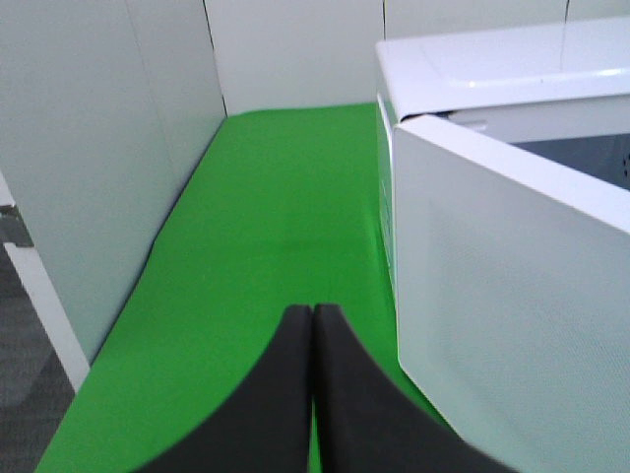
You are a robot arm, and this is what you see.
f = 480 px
Of the surface at x=179, y=170 and the white wall located at x=98, y=168, which lies nearer to the camera? -> white wall located at x=98, y=168
Of the surface at x=430, y=414 and the microwave door located at x=503, y=315, which sits deeper in the scene? -> surface at x=430, y=414
Please tell me the depth of the surface at x=331, y=208 as seen from the camera. Use centimeters. Number only. -> 72.4
I want to know how far the microwave door located at x=503, y=315 is from the white wall located at x=98, y=168. Use centimeters. Number only. -> 45.3
Estimate depth: the surface at x=355, y=370. Use centimeters. Number only. -> 8.6
What distance is there between the surface at x=510, y=310 and the surface at x=430, y=414 in centimeters? Number only. -> 19.3
Which is farther away in this picture, the surface at x=510, y=310 or the surface at x=272, y=371? -> surface at x=510, y=310
